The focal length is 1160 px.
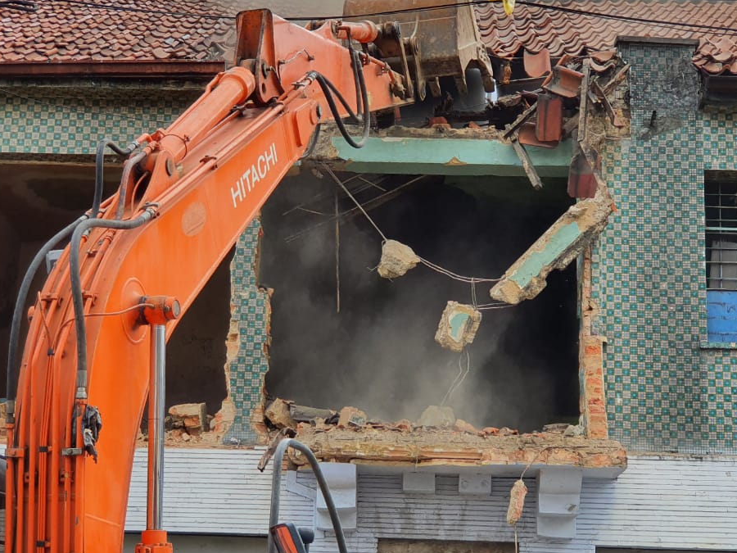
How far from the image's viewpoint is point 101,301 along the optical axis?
229 inches

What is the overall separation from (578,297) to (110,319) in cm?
746

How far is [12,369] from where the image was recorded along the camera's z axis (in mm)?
5607

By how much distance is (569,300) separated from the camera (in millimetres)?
14984

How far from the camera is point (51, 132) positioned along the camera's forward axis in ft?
42.4

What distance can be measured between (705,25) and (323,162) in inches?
256

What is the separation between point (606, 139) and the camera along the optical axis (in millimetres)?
12629

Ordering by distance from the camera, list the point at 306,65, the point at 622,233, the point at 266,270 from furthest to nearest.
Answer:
the point at 266,270 > the point at 622,233 > the point at 306,65

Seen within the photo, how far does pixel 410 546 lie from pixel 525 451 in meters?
1.63

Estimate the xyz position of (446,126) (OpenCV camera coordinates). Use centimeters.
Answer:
(86, -165, 1283)

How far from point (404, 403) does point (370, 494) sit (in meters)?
2.78

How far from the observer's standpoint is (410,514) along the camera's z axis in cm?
1176

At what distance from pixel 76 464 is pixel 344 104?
4.33m

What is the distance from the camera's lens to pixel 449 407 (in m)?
13.8

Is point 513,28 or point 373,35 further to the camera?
point 513,28

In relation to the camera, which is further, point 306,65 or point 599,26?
point 599,26

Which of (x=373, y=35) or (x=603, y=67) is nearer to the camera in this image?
(x=373, y=35)

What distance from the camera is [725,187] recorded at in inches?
507

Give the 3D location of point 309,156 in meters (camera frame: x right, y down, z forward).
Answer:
(-0.65, -1.31, 12.69)

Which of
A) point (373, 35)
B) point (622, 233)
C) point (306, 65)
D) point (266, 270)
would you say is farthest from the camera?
point (266, 270)

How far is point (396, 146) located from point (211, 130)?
217 inches

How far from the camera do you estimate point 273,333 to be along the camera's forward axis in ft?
49.1

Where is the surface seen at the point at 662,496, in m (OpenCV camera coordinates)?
(2.93, 2.19, 11.62)
